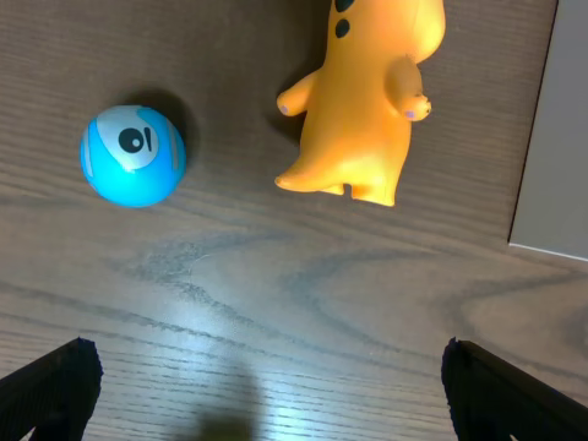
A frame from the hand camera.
Depth reading at the yellow toy at (363, 103) in cm? Answer in JSON. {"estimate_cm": 21.2}
What distance is the blue ball at (132, 152) from the camera at in cm? Answer in JSON. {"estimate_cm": 20.2}
Which is nearer in depth, pixel (526, 380) or pixel (484, 271)? Answer in JSON. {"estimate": "pixel (526, 380)"}
between pixel (28, 410) and pixel (561, 240) which is further from camera
Answer in JSON. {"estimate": "pixel (561, 240)"}
Please estimate how far the blue ball at (132, 152) lies from the yellow toy at (363, 103). Answer in cm. Answer in JSON. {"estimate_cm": 12.3}
